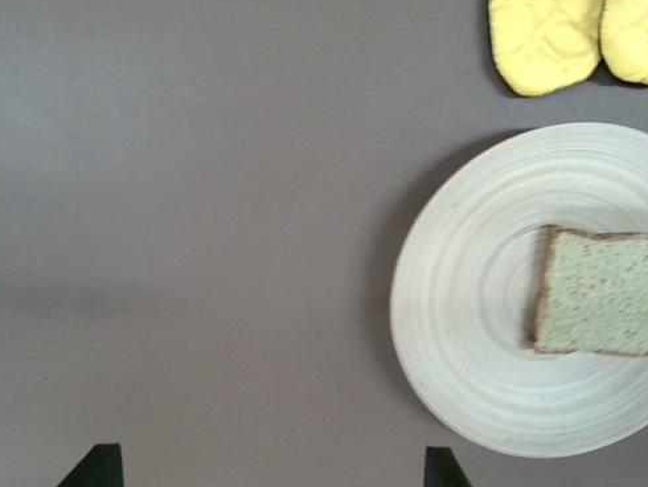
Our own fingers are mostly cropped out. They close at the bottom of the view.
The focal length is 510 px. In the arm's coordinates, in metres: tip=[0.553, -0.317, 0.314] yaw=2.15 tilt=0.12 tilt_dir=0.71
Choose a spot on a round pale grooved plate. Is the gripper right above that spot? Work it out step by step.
Round pale grooved plate: at (597, 177)
Where the gripper would land: (288, 277)
Offset right in the picture ≈ 0.263 m
Offset up in the picture ≈ 0.086 m
Picture right, in the arm's axes = (cos(yaw), sin(yaw)) = (cos(2.15), sin(2.15)) = (-0.547, 0.837)
Picture up, in the arm's axes = (-sin(yaw), cos(yaw)) = (-0.837, -0.547)
Move = offset right * picture right + offset up * picture up = 0.263 * (-0.547, 0.837) + 0.086 * (-0.837, -0.547) = (-0.216, 0.173) m
Target = tip + move = (0.553, -0.317) + (-0.216, 0.173) = (0.337, -0.144) m
Length of the move = sqrt((-0.216)^2 + 0.173^2) = 0.277 m
Lined up (within 0.02 m)? 0.277 >= 0.02, so no
